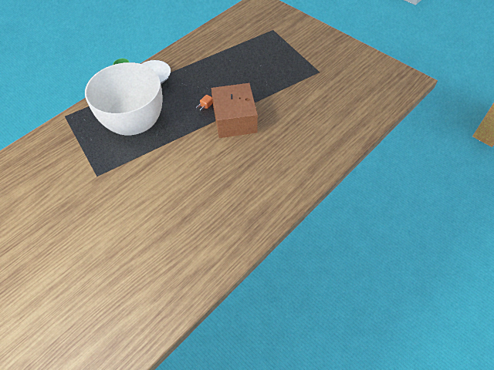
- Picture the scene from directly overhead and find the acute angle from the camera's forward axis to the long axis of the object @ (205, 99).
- 37 deg
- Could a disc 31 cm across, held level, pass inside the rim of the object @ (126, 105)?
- No
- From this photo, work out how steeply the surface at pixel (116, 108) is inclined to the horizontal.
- 1 deg
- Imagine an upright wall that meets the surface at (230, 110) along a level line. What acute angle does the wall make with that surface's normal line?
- 0 deg
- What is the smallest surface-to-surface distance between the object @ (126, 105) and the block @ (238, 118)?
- 12 cm
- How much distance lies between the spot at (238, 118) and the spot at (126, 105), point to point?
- 31 cm
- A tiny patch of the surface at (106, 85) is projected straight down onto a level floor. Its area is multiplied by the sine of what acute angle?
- 9 deg
